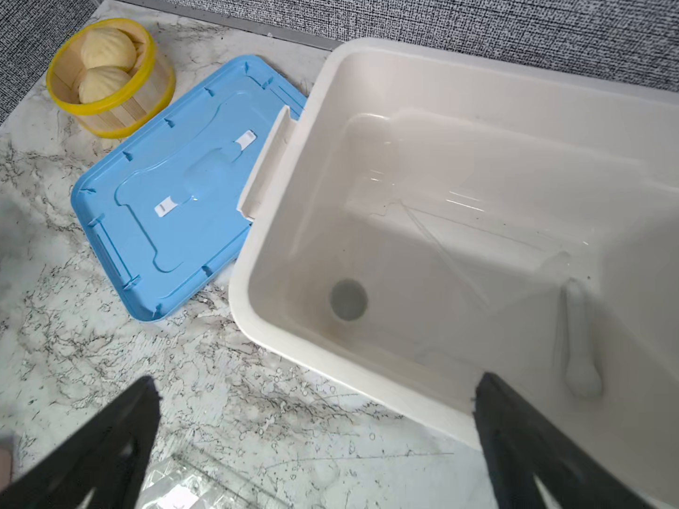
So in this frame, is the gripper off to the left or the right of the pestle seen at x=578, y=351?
Left
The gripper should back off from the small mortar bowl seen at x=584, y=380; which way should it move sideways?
Left
